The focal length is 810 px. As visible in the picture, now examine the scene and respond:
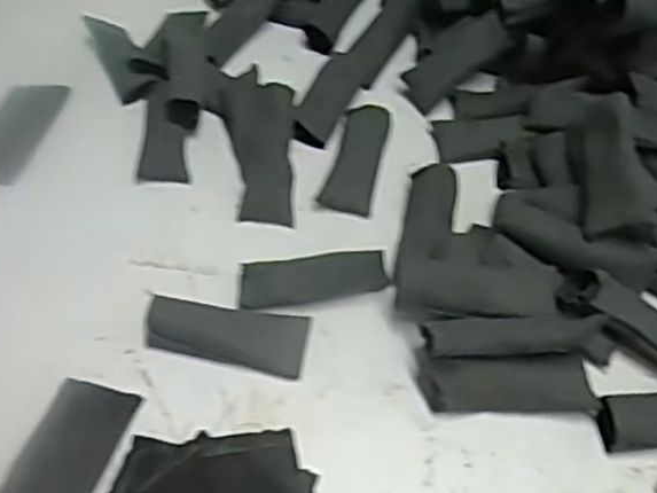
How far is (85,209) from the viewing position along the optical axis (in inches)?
24.11

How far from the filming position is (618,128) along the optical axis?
534mm

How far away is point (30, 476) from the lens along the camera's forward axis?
1.536 feet

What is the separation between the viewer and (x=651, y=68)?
2.165 ft

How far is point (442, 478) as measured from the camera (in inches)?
18.44

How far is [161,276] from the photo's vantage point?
0.57 m

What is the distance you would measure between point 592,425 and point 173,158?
1.193 feet

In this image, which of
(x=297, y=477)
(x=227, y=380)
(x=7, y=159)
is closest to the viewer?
(x=297, y=477)

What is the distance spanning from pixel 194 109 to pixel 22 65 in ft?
0.62

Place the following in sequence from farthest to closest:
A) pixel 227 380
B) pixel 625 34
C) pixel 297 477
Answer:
pixel 625 34, pixel 227 380, pixel 297 477

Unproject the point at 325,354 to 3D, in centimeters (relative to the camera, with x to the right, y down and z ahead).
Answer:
(-0.2, 7.0, 52.0)

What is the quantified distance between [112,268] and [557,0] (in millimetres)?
393

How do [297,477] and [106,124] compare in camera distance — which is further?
[106,124]

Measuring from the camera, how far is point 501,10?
653 mm

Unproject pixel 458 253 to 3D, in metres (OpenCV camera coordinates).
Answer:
(0.086, 0.005, 0.538)

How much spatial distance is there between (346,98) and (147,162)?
0.572 feet

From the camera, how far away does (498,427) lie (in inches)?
19.22

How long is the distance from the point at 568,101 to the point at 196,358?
33.1cm

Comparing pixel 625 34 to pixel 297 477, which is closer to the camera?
pixel 297 477

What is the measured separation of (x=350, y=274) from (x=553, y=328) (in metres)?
0.14

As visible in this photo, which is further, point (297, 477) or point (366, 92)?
point (366, 92)

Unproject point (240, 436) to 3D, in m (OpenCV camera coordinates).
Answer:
(-0.053, 0.114, 0.482)

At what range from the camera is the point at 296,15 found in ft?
2.50
